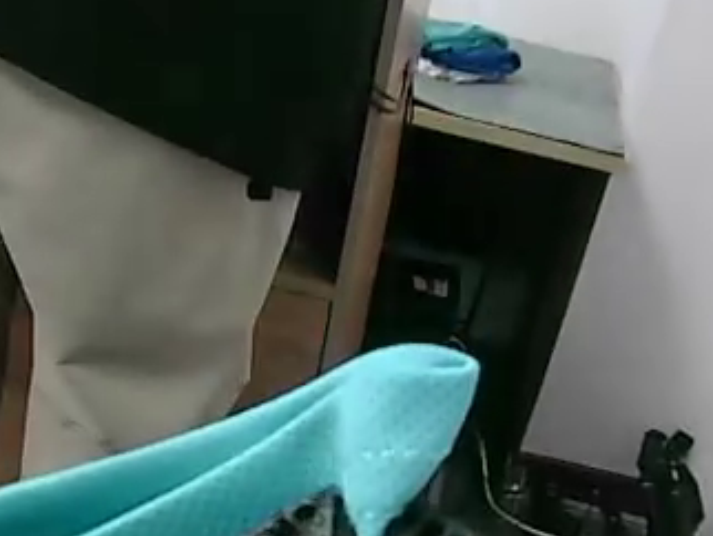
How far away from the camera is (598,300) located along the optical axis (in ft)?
4.39

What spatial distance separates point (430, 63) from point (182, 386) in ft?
2.06

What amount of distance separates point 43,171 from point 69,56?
0.250 feet

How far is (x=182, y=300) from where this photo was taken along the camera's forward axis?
0.66m

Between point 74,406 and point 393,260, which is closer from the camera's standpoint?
point 74,406

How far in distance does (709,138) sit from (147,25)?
0.85 meters

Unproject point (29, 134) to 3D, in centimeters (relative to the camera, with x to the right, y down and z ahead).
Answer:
(-18.2, -7.4, 58.8)

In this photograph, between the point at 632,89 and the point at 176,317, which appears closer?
the point at 176,317

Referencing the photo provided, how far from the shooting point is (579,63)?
130.0 cm

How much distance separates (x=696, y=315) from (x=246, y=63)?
892 mm

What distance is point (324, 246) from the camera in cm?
92.6

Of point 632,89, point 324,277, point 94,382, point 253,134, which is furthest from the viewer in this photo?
point 632,89

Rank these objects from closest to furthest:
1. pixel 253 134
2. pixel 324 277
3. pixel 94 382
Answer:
1. pixel 253 134
2. pixel 94 382
3. pixel 324 277

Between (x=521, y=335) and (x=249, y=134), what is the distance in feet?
2.59

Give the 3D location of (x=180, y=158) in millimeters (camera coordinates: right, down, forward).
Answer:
(-101, -63, 598)

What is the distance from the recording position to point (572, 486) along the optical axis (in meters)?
1.41

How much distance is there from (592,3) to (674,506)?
0.65m

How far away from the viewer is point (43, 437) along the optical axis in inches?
28.57

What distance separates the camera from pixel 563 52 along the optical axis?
131.4 cm

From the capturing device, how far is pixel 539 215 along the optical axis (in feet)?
4.04

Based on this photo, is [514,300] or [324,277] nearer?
[324,277]

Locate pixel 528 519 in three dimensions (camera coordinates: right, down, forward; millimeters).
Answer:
(233, 343, 1340)

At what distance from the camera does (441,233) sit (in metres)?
1.26
